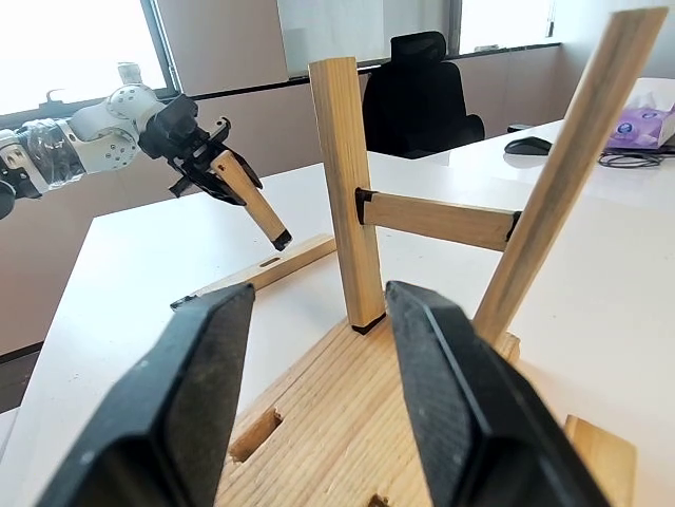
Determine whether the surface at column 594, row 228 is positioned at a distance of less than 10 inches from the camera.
no
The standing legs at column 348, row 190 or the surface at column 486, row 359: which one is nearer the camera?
surface at column 486, row 359
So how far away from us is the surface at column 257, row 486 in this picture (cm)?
18.4
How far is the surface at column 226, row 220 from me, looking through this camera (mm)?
616
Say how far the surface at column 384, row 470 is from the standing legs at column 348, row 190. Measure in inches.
7.0
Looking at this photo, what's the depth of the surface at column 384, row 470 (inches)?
7.2
